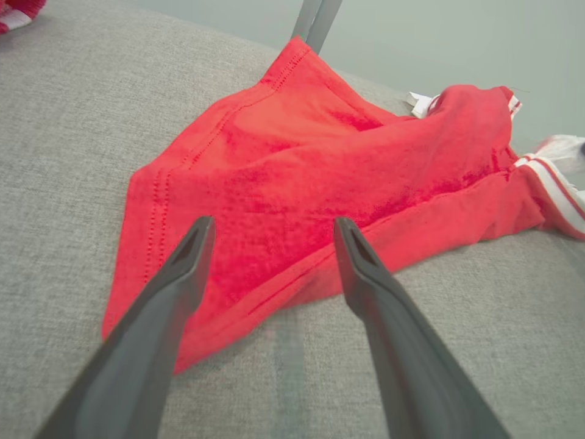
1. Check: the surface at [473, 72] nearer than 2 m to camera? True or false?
True.
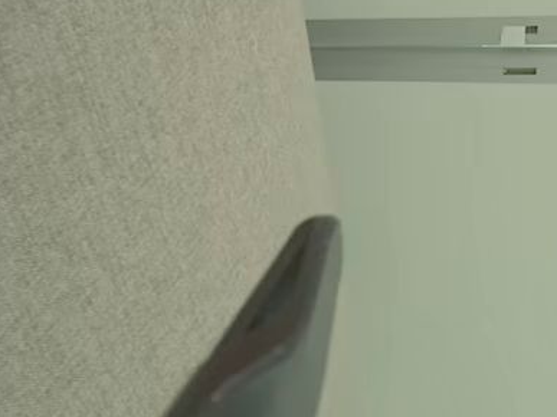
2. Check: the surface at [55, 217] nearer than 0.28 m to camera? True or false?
True.
